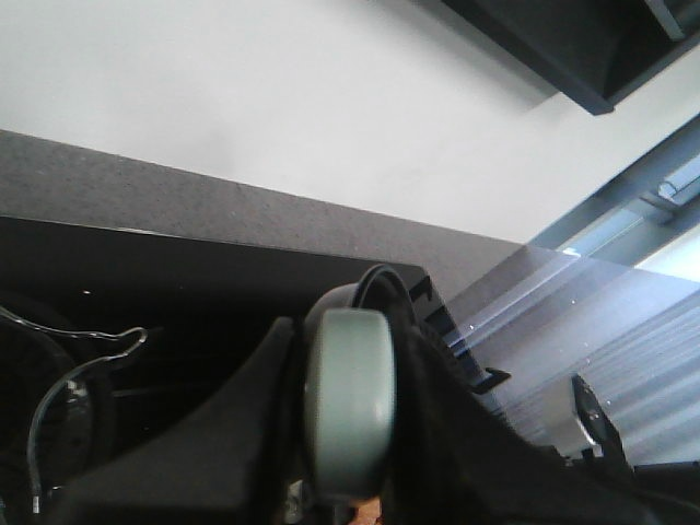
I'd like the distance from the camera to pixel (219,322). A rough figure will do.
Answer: around 19 in
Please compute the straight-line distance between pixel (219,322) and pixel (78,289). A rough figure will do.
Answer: around 5 in
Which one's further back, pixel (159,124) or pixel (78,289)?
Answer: pixel (159,124)
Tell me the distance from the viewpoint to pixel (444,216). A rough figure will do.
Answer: around 36 in
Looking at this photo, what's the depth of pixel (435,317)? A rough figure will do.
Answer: around 29 in
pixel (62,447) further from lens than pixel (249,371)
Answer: yes
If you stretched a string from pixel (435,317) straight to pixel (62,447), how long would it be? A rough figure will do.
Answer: around 20 in
